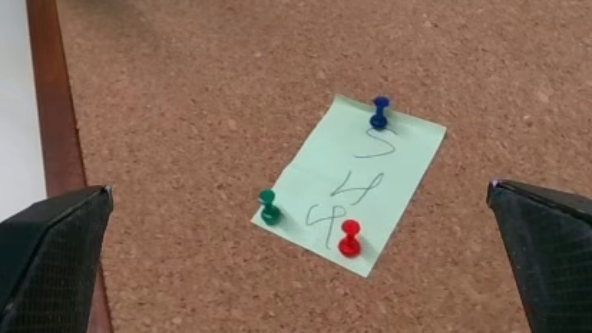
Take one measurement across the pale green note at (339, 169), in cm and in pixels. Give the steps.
Real span ≈ 5.0 cm
Endpoints: (300, 148), (406, 206)
Span in pixels = √((406 − 300)² + (206 − 148)²) = 121 px
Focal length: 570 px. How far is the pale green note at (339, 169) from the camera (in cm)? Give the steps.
Depth = focal length × real span ÷ span in pixels = 570 × 5.0 ÷ 121 = 23.6 cm
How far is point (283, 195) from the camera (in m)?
0.228
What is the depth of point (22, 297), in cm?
6.6
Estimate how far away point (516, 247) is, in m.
0.095
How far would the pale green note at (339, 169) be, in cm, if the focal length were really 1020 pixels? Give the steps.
Depth = focal length × real span ÷ span in pixels = 1020 × 5.0 ÷ 121 = 42.1 cm
